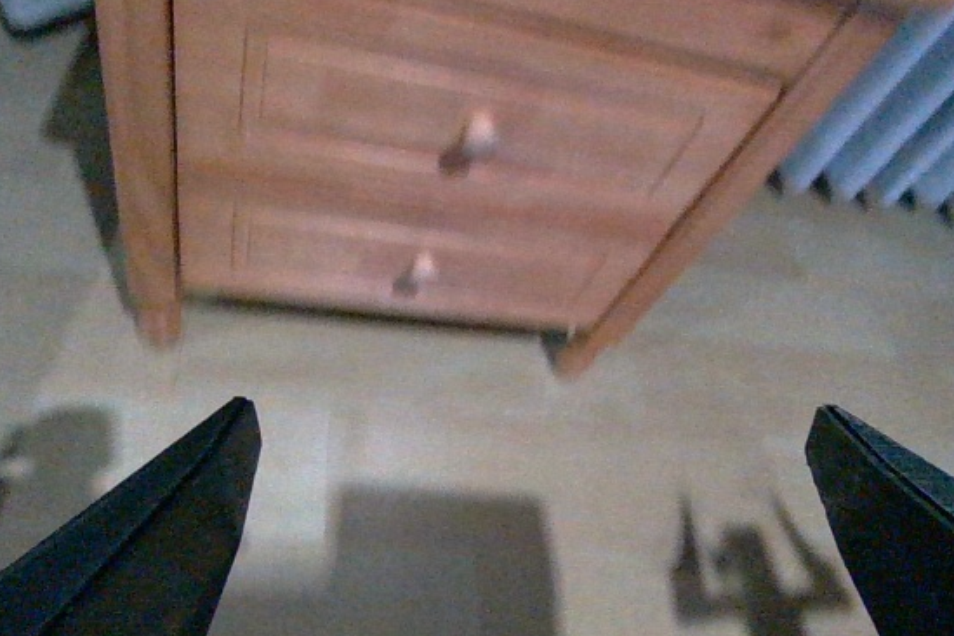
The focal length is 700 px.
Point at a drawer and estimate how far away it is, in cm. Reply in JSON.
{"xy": [254, 249], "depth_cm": 51.0}
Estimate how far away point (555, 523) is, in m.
0.63
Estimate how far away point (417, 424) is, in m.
0.64
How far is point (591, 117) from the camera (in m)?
0.42
